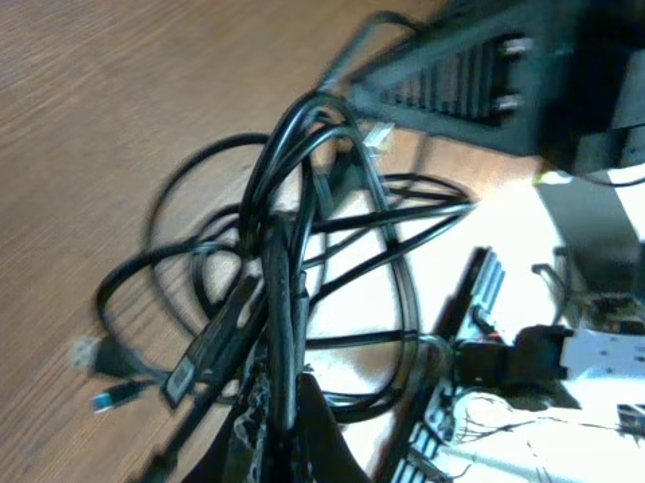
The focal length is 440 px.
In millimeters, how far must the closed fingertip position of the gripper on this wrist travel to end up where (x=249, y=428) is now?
28

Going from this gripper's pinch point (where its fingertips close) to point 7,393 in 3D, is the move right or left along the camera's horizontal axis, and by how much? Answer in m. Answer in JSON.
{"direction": "left", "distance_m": 0.210}

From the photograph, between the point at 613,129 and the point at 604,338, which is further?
the point at 604,338

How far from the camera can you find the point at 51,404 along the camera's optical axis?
0.984ft

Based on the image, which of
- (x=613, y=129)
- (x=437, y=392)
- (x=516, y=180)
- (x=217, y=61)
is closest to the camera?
(x=613, y=129)

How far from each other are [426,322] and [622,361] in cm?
21.7

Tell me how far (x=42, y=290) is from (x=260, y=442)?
0.311 meters

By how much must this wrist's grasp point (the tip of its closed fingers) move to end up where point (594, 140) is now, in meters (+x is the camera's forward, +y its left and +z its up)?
(0.071, -0.107, 0.071)

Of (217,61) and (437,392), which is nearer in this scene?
(217,61)

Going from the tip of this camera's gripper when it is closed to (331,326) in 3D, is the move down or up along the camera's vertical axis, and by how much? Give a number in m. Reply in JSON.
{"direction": "down", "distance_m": 0.060}

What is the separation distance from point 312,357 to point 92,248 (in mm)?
243

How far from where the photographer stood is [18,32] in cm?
31.5

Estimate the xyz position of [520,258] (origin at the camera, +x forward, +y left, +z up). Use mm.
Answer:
(784, -343, -29)

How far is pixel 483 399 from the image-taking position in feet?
1.958

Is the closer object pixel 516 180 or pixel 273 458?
pixel 273 458

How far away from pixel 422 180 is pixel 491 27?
0.477 metres

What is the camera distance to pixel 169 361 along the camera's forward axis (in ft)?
1.184

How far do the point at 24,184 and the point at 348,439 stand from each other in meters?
0.399

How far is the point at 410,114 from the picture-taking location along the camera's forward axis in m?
0.177

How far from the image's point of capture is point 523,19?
0.509 ft

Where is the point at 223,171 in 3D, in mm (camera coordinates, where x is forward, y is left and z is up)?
(419, 97, 68)

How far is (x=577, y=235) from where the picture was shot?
2501 mm

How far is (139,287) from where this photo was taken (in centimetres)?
35.2

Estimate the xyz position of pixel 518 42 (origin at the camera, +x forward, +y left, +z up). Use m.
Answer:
(0.160, -0.069, 0.071)

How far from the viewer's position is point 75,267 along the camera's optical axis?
322 mm

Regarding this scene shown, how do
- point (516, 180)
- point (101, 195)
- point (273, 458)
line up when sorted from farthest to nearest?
point (516, 180) > point (101, 195) > point (273, 458)

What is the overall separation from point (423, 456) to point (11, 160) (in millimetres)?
513
